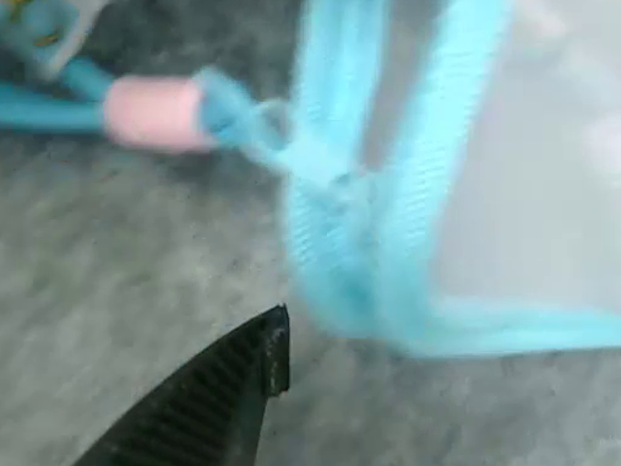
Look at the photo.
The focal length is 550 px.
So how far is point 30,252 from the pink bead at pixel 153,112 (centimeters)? Measured point to point, point 30,252 and the pink bead at pixel 153,112 are 4.8 cm apart.
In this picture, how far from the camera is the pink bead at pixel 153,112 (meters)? The pink bead at pixel 153,112 lies at roughly 0.147 m from the camera.
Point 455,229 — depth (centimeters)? Measured from the camera, point 455,229 is 19.3 cm away.
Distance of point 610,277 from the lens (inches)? The depth of point 610,277 is 9.0 in.
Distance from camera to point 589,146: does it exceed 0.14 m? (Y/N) Y
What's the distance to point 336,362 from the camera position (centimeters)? Relative to the camera, point 336,362 sits at a depth of 18.0 cm.
